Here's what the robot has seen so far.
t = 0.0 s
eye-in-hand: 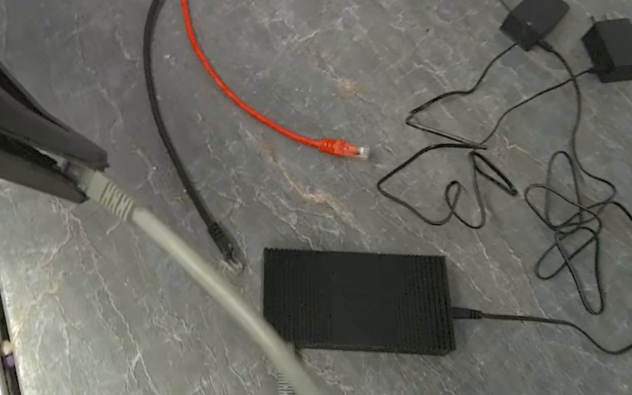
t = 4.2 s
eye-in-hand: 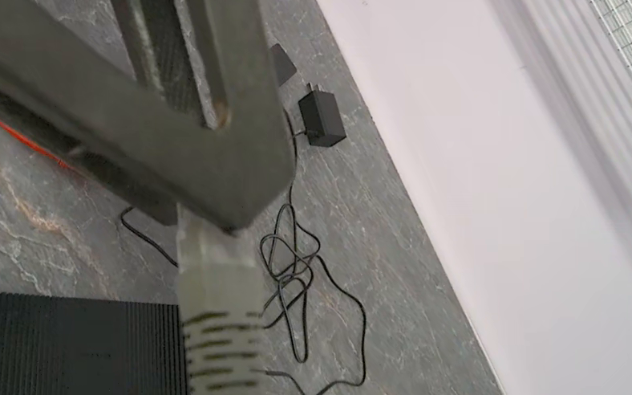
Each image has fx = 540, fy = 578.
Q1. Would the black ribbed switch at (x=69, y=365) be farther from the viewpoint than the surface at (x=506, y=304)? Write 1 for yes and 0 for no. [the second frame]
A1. 0

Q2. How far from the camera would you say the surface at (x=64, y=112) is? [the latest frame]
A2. 6.6cm

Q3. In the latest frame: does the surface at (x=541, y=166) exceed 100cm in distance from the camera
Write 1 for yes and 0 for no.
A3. 0

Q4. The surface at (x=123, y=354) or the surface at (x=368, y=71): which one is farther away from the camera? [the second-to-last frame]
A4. the surface at (x=368, y=71)

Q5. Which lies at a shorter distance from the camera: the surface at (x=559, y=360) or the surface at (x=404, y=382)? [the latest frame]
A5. the surface at (x=404, y=382)

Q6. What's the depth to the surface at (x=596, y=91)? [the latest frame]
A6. 58.7cm

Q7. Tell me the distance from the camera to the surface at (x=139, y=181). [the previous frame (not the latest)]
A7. 45.0cm

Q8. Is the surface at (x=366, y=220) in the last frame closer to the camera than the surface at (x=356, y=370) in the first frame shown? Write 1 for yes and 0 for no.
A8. 0

